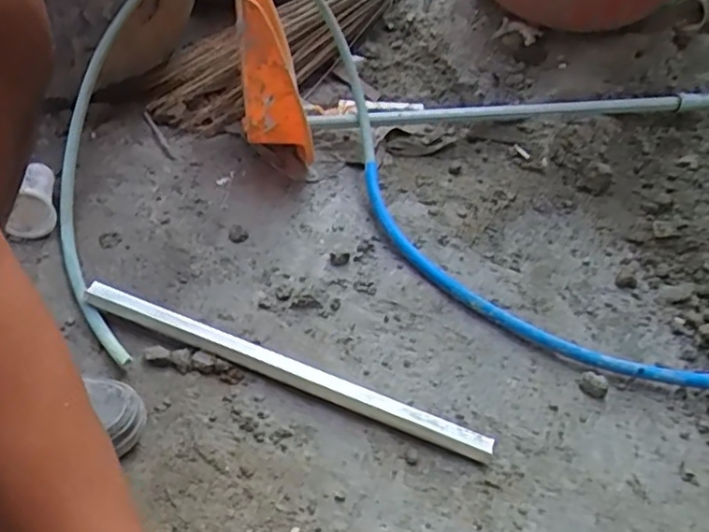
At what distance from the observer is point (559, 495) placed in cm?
68.6

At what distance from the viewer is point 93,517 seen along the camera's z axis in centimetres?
31.7

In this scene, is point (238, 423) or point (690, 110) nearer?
point (238, 423)

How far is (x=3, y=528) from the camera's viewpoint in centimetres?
32.1

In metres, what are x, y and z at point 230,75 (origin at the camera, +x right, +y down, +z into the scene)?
(-0.209, -0.321, 1.080)

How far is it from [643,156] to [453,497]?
0.73m

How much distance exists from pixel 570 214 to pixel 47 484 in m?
0.90

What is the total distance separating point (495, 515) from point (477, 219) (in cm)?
45.5

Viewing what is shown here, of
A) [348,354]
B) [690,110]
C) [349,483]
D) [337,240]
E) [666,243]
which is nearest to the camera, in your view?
[349,483]

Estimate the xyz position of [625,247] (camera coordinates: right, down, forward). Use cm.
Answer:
(41.3, -2.8, 101.3)

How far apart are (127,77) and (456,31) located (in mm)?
607

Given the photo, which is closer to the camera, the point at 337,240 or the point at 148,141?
the point at 337,240

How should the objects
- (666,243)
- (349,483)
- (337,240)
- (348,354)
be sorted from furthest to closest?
1. (666,243)
2. (337,240)
3. (348,354)
4. (349,483)

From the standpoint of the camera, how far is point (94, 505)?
1.043ft

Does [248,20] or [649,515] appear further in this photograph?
[248,20]

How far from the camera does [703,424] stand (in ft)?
2.62

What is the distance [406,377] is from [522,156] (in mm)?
486

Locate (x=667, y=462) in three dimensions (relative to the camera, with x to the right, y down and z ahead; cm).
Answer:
(35.0, 22.1, 74.3)

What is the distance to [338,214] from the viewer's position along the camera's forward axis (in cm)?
95.0

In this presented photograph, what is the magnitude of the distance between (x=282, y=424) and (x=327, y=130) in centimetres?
55.2

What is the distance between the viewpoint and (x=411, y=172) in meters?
1.06

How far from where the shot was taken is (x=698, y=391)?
0.82 m

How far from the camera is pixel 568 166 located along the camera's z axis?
1.08 metres
